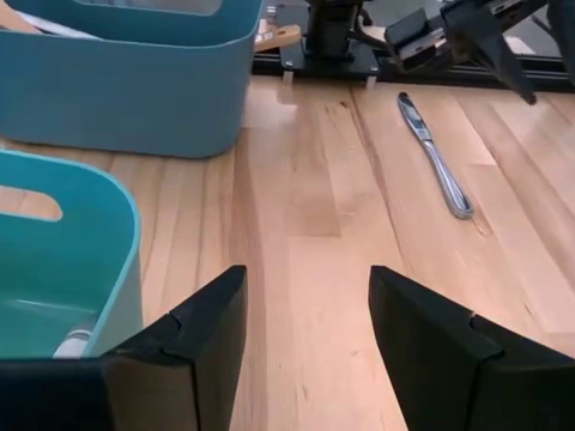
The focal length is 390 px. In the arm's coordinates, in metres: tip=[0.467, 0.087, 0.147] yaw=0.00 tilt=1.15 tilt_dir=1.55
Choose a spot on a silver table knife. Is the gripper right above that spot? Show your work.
Silver table knife: pixel (436, 156)
Spot straight below the gripper: below the image
Offset right in the image ≈ 0.162 m
Offset up in the image ≈ 0.266 m
Image right, in the arm's axes = (cos(yaw), sin(yaw)) = (cos(0.00), sin(0.00)) = (1.000, 0.000)
Image up, in the arm's axes = (-sin(yaw), cos(yaw)) = (0.000, 1.000)
Move = offset right × image right + offset up × image up = 0.162 × (1.000, 0.000) + 0.266 × (0.000, 1.000) = (0.162, 0.266) m
Goal = tip + move = (0.467, 0.087) + (0.162, 0.266) = (0.629, 0.353) m
Distance to move = √(0.162² + 0.266²) = 0.311 m
Lined up (within 0.02 m)? 0.311 ≥ 0.02, so no
